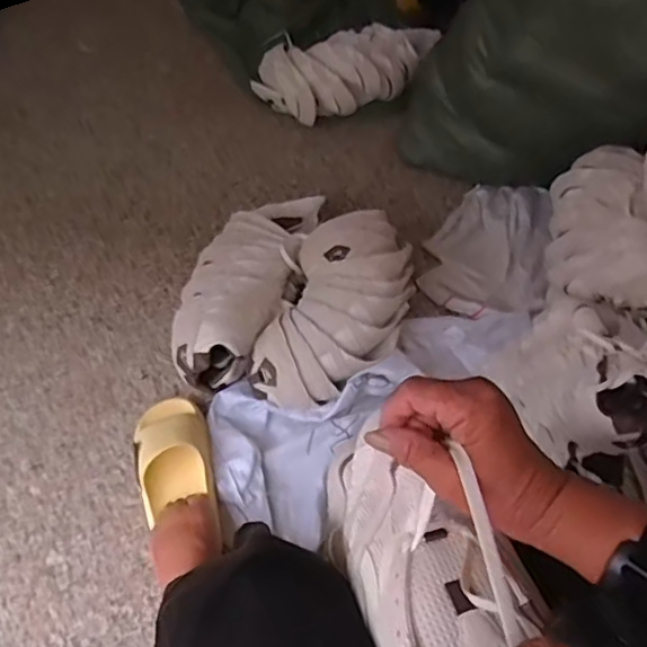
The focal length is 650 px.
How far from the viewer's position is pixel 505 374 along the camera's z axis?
959 mm

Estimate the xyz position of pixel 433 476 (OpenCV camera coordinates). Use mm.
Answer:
(61, 84, 358)

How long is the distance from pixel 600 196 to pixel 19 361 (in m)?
0.952

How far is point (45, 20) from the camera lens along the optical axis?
1.771m

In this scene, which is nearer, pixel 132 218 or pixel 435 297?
pixel 435 297

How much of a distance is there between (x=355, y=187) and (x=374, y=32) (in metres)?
0.378

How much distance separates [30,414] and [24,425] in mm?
20

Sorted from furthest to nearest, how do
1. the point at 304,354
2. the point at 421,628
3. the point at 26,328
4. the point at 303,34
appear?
the point at 303,34
the point at 26,328
the point at 304,354
the point at 421,628

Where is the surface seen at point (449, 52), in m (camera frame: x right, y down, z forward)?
(0.227, -0.490, 1.171)

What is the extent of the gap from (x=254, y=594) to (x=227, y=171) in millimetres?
1067

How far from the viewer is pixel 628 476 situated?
90.0cm

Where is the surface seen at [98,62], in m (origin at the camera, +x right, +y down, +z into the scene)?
(-0.552, -0.641, 1.591)

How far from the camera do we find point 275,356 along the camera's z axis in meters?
0.936

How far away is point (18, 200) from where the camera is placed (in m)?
1.260

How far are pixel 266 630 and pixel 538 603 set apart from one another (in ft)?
0.539

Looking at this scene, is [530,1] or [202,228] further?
[202,228]

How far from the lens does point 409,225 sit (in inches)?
49.78

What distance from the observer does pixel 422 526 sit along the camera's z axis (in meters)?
0.417

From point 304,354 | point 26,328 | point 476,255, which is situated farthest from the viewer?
point 476,255

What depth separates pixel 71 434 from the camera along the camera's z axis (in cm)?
95.1

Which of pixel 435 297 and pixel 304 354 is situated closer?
pixel 304 354

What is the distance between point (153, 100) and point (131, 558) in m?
1.036

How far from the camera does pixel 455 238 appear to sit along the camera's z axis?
1.209m
